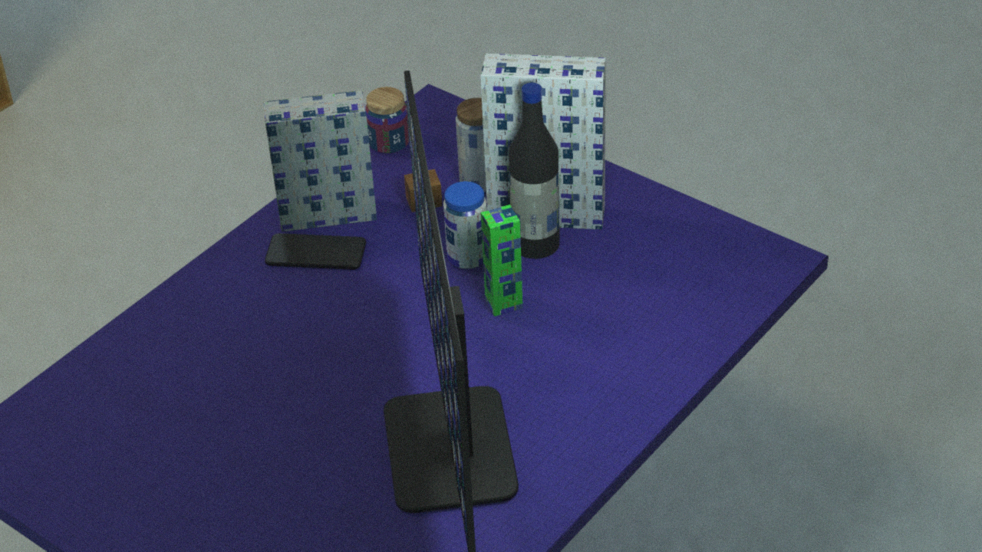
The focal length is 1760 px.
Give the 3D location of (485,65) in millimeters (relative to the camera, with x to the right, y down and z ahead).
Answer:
(-9, -319, 2661)

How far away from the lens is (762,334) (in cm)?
265.2

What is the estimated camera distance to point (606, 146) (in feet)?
13.189

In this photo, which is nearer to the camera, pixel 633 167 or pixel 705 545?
pixel 705 545

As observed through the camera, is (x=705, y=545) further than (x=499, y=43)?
No

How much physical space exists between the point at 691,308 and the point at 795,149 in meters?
1.415

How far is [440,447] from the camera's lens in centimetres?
245.7

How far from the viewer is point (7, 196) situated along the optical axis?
396.1 centimetres

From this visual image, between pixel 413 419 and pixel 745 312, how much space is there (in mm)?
541

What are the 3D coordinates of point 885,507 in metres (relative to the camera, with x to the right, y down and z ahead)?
(0.715, 0.419, 3.180)

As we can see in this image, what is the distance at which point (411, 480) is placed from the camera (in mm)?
2412

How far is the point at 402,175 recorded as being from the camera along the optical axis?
2.941m

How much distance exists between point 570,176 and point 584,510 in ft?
1.984

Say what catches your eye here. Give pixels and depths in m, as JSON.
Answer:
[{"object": "jar", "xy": [387, 119], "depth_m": 2.933}]

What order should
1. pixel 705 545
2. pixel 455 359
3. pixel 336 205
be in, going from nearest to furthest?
pixel 455 359 → pixel 336 205 → pixel 705 545

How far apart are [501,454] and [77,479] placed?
0.593m

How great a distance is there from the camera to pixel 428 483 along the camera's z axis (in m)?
2.407

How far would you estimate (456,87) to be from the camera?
421.5 cm
